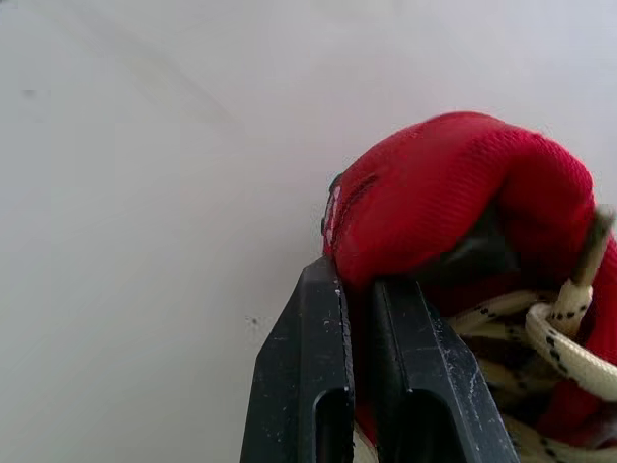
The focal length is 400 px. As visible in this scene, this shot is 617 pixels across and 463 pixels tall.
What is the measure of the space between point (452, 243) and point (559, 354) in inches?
1.04

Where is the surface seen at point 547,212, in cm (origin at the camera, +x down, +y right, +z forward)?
(-0.4, 4.5, 7.4)

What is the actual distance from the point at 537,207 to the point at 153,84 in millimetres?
112

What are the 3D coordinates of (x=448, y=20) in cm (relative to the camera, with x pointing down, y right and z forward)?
(-7.0, 4.7, 13.2)

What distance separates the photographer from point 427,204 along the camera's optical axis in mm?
70

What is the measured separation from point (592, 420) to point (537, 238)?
0.111 ft

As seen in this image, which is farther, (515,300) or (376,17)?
(376,17)

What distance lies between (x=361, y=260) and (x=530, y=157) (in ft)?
0.116

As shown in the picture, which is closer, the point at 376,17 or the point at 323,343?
the point at 323,343

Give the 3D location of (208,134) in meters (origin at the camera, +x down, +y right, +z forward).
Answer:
(-0.030, -0.031, 0.124)

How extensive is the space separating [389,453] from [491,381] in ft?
0.092

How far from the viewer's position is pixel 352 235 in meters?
0.079

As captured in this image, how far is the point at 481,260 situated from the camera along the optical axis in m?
0.081

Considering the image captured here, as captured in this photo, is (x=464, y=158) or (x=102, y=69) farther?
(x=102, y=69)

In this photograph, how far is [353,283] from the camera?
7.8 centimetres

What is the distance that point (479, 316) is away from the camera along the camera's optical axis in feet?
0.270

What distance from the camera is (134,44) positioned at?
0.410 ft

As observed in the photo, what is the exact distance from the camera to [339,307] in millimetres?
70

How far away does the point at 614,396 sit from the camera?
0.217 feet

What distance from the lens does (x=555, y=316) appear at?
7.3 centimetres

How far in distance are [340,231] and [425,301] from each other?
2.3 cm
